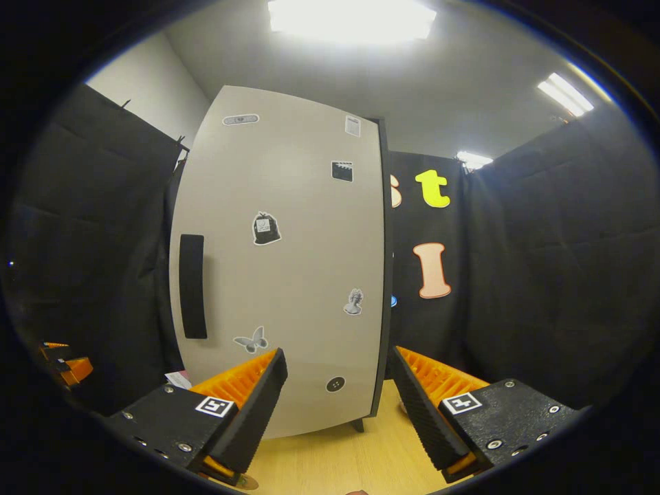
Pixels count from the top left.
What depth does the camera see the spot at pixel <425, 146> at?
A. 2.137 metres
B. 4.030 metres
A
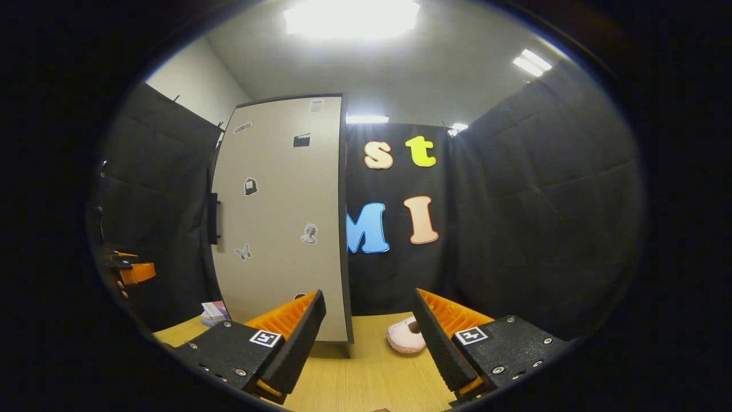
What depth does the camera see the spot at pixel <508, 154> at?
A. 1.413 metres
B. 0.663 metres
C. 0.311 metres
B
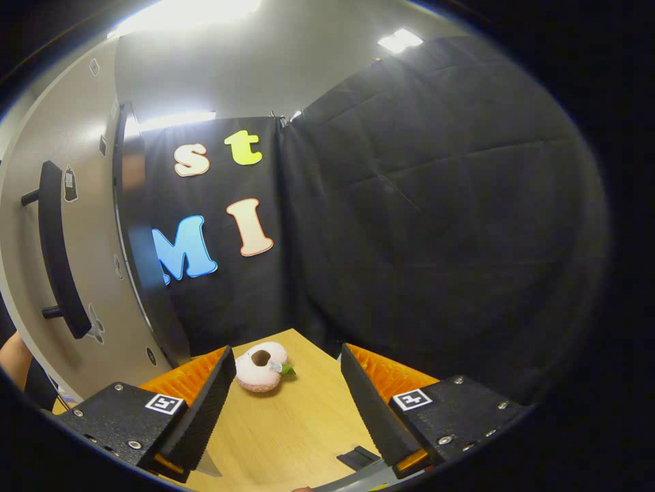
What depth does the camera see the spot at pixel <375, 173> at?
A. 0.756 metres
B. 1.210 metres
A
